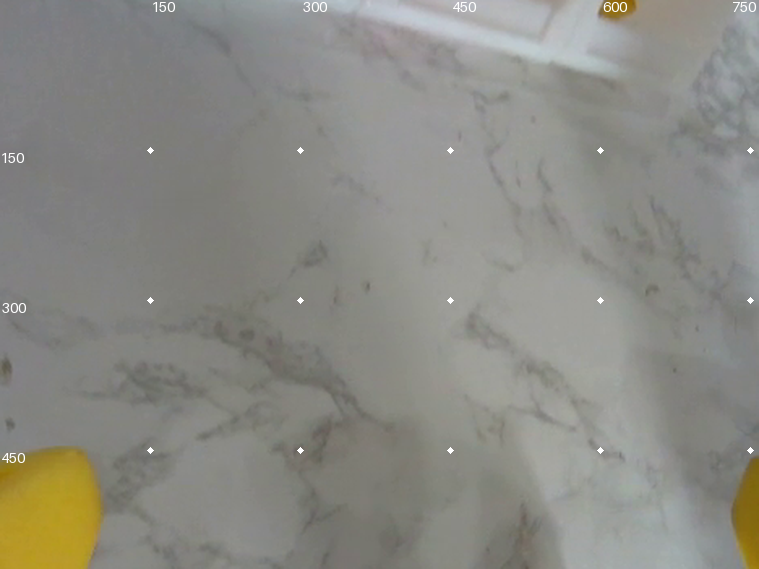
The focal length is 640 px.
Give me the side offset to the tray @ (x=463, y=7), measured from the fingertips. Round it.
2 centimeters right
